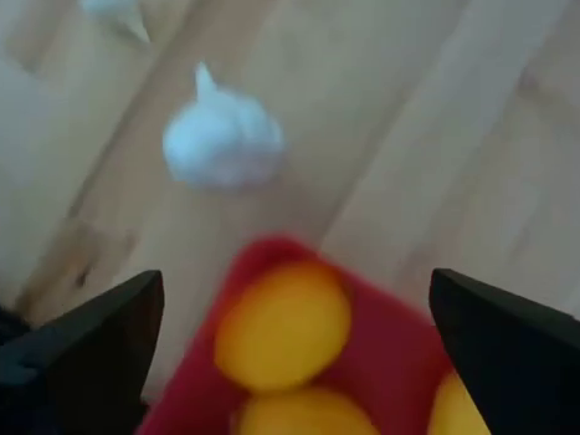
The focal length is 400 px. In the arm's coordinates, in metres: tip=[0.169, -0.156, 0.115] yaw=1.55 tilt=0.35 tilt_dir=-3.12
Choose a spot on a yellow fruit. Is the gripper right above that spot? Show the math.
Yellow fruit: at (282, 331)
Where the gripper would land: (286, 249)
Offset right in the image ~ -0.003 m
Offset up in the image ~ -0.033 m
Image right, in the arm's axes = (cos(yaw), sin(yaw)) = (cos(1.55), sin(1.55)) = (0.021, 1.000)
Image up, in the arm's axes = (-sin(yaw), cos(yaw)) = (-1.000, 0.021)
Move = offset right * image right + offset up * image up = -0.003 * (0.021, 1.000) + (-0.033) * (-1.000, 0.021) = (0.033, -0.004) m
Target = tip + move = (0.169, -0.156) + (0.033, -0.004) = (0.202, -0.160) m
Distance to move = sqrt(0.033**2 + (-0.004)**2) = 0.033 m
Lined up (within 0.02 m)? 0.033 >= 0.02, so no
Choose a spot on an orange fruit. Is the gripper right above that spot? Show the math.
Orange fruit: at (451, 415)
Where the gripper would land: (286, 249)
Offset right in the image ~ 0.082 m
Offset up in the image ~ -0.081 m
Image right, in the arm's axes = (cos(yaw), sin(yaw)) = (cos(1.55), sin(1.55)) = (0.021, 1.000)
Image up, in the arm's axes = (-sin(yaw), cos(yaw)) = (-1.000, 0.021)
Move = offset right * image right + offset up * image up = 0.082 * (0.021, 1.000) + (-0.081) * (-1.000, 0.021) = (0.083, 0.080) m
Target = tip + move = (0.169, -0.156) + (0.083, 0.080) = (0.252, -0.076) m
Distance to move = sqrt(0.083**2 + 0.080**2) = 0.115 m
Lined up (within 0.02 m)? 0.115 >= 0.02, so no
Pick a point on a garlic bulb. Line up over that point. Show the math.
Garlic bulb: at (225, 141)
Where the gripper would land: (286, 249)
Offset right in the image ~ -0.029 m
Offset up in the image ~ 0.053 m
Image right, in the arm's axes = (cos(yaw), sin(yaw)) = (cos(1.55), sin(1.55)) = (0.021, 1.000)
Image up, in the arm's axes = (-sin(yaw), cos(yaw)) = (-1.000, 0.021)
Move = offset right * image right + offset up * image up = -0.029 * (0.021, 1.000) + 0.053 * (-1.000, 0.021) = (-0.054, -0.028) m
Target = tip + move = (0.169, -0.156) + (-0.054, -0.028) = (0.115, -0.184) m
Distance to move = sqrt((-0.054)**2 + (-0.028)**2) = 0.061 m
Lined up before the move (within 0.02 m)? 0.061 >= 0.02, so no
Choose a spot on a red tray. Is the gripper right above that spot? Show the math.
Red tray: at (390, 367)
Where the gripper would land: (286, 249)
Offset right in the image ~ 0.060 m
Offset up in the image ~ -0.068 m
Image right, in the arm's axes = (cos(yaw), sin(yaw)) = (cos(1.55), sin(1.55)) = (0.021, 1.000)
Image up, in the arm's axes = (-sin(yaw), cos(yaw)) = (-1.000, 0.021)
Move = offset right * image right + offset up * image up = 0.060 * (0.021, 1.000) + (-0.068) * (-1.000, 0.021) = (0.069, 0.059) m
Target = tip + move = (0.169, -0.156) + (0.069, 0.059) = (0.238, -0.097) m
Distance to move = sqrt(0.069**2 + 0.059**2) = 0.091 m
Lined up (within 0.02 m)? 0.091 >= 0.02, so no
